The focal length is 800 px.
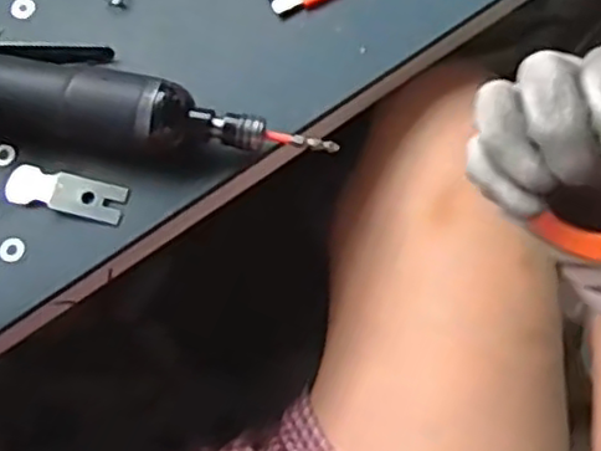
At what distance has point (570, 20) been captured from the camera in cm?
61.5

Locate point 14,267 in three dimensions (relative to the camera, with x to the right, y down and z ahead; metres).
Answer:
(-0.147, 0.021, 0.418)

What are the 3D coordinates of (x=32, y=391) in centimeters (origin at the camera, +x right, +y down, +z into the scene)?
(-29.5, 18.2, 91.3)

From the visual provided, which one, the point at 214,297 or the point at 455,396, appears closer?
the point at 455,396

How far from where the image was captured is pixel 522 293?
0.464 m

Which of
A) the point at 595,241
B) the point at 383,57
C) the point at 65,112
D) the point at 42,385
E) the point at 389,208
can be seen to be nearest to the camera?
the point at 595,241

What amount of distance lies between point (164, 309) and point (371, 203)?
1.734 feet

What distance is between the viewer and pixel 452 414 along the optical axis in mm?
467

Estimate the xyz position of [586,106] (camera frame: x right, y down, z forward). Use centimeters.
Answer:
(10.1, -4.2, 27.5)

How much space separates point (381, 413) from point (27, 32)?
0.305m

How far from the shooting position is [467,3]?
0.451m

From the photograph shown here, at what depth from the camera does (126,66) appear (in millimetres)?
443

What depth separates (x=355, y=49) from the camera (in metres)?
0.443

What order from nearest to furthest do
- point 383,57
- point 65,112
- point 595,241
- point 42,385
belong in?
point 595,241
point 65,112
point 383,57
point 42,385

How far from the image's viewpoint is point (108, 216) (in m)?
0.424

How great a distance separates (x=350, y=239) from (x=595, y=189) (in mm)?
210

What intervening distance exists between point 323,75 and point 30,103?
15.5cm

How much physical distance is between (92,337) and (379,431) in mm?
540

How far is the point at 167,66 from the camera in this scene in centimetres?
44.3

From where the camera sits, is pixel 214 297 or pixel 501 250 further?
pixel 214 297

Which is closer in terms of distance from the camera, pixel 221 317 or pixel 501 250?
pixel 501 250

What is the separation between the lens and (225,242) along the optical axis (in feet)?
3.205

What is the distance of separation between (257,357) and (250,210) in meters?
0.175
